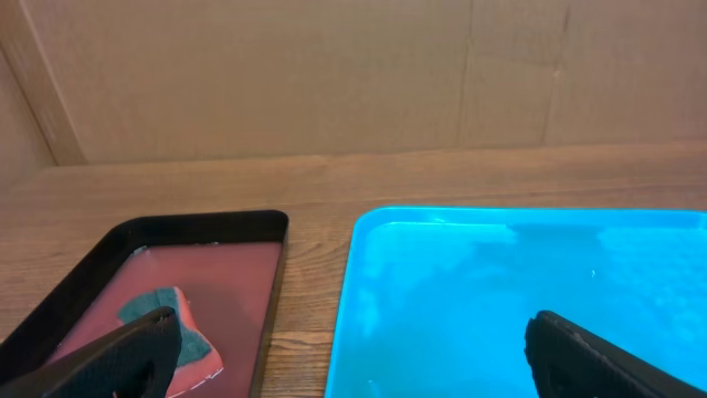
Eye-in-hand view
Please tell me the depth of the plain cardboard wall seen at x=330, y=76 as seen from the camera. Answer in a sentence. I'd estimate 567 millimeters.
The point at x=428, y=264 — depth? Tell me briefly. Approximately 356 millimeters.
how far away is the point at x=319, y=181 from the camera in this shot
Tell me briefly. Roughly 533 millimeters from the viewpoint.
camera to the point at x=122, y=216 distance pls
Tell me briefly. Close to 475 millimeters.
